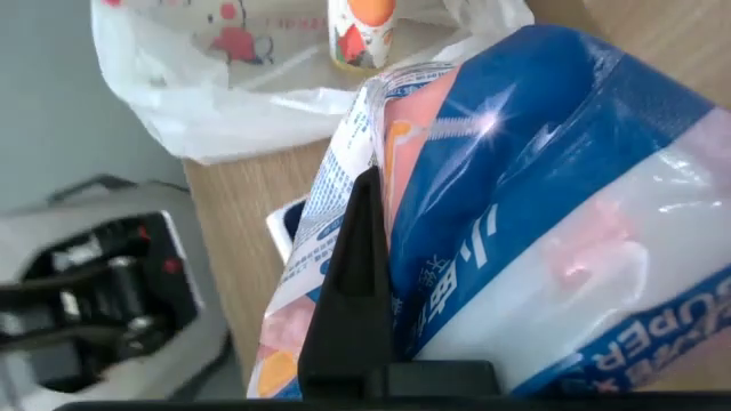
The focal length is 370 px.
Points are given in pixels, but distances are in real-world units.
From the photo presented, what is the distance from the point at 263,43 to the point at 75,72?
45.36 inches

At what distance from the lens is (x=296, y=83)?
37.9 centimetres

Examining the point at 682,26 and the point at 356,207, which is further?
the point at 682,26

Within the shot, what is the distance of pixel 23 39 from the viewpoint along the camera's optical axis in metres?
1.19

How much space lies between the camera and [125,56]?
289mm

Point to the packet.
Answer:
(537,217)

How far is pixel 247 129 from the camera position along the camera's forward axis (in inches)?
11.81

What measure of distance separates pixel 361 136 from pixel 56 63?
149.9cm

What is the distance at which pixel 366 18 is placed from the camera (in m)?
0.31

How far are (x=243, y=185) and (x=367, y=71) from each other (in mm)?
167

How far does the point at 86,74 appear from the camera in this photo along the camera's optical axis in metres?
1.18

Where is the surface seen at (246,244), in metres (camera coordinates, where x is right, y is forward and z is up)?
(-0.105, 0.330, -0.036)

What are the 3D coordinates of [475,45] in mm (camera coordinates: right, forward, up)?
(97, 327, 140)

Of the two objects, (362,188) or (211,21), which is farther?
(211,21)

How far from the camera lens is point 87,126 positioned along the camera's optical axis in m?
1.12

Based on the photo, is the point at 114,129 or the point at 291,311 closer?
the point at 291,311

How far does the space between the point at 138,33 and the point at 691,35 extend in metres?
0.49

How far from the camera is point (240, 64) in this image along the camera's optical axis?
384mm
